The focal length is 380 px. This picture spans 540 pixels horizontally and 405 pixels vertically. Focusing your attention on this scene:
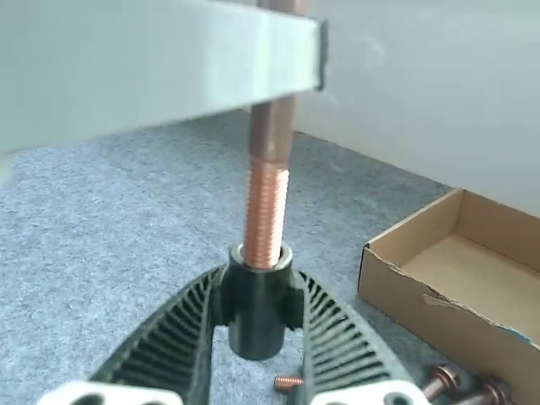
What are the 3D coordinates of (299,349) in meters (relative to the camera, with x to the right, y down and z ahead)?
(0.014, 0.103, 0.268)

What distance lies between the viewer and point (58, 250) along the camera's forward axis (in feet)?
1.187

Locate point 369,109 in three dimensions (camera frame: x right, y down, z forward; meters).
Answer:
(0.129, -0.135, 0.548)

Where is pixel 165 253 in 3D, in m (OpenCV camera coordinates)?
(-0.108, 0.048, 0.361)

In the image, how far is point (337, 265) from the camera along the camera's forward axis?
35.1 cm

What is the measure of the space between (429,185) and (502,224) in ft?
0.483

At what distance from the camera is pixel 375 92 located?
20.95 inches

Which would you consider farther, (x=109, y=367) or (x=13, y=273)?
(x=13, y=273)

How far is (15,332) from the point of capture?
0.903ft

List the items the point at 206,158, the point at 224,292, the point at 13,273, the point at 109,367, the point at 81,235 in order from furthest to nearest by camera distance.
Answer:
the point at 206,158, the point at 81,235, the point at 13,273, the point at 224,292, the point at 109,367

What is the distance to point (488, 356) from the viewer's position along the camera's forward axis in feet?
0.780

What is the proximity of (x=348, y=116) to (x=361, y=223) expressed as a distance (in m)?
0.227

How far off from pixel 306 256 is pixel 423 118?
26.1cm

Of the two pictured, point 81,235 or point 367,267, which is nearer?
point 367,267

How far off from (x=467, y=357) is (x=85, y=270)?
1.016 feet

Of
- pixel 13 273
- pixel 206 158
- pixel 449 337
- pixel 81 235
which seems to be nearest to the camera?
pixel 449 337

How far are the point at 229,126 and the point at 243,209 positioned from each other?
0.298 m

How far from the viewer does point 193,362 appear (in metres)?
0.084

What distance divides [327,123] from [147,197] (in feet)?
1.018

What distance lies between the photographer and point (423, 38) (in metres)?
0.457

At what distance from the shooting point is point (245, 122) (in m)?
0.705

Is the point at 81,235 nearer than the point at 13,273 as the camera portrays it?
No

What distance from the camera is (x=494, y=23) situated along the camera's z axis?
397 mm
